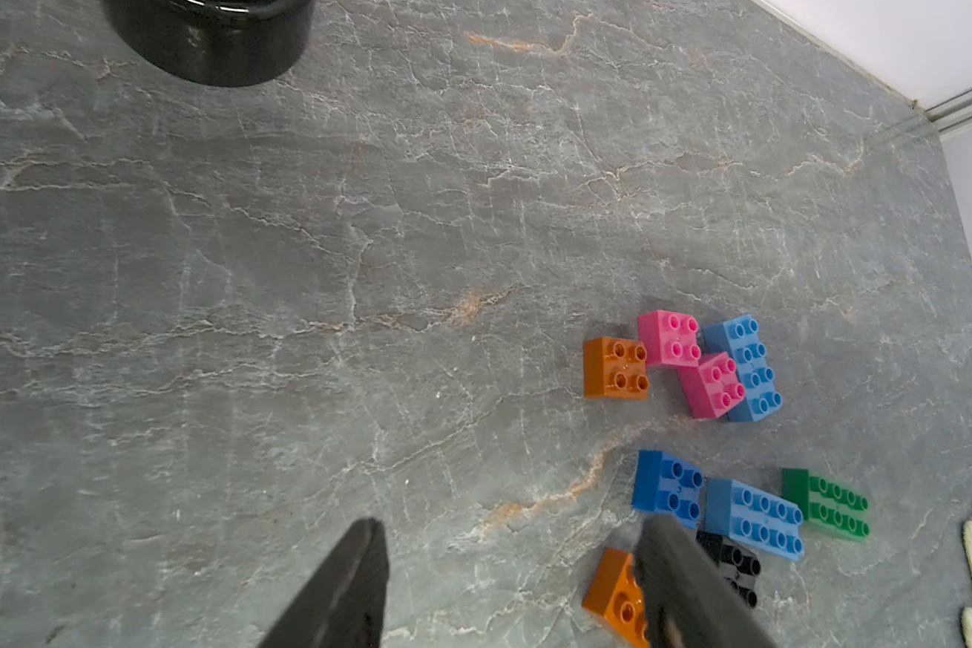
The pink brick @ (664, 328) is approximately 3.6 cm in width.
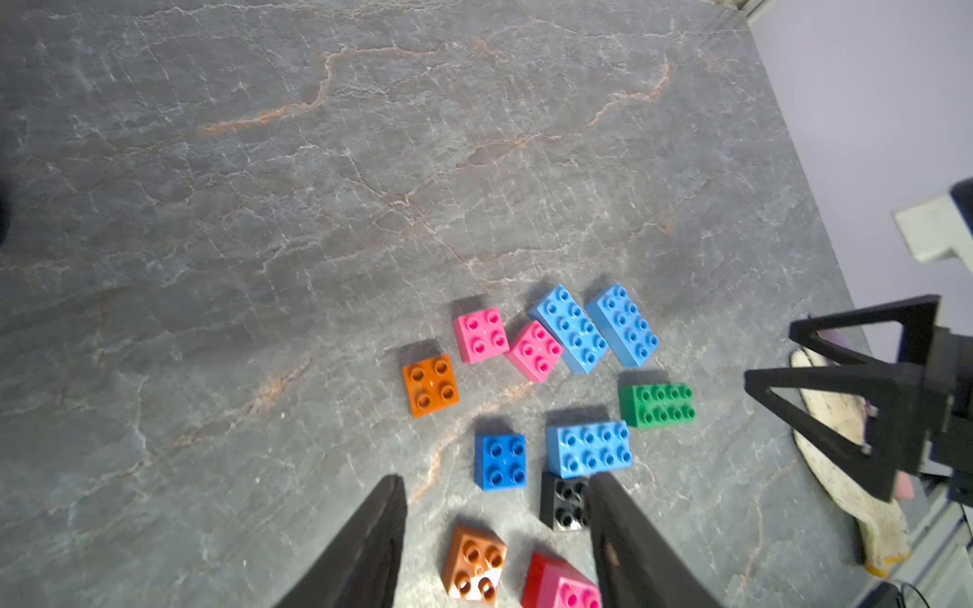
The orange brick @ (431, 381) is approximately 3.2 cm in width.
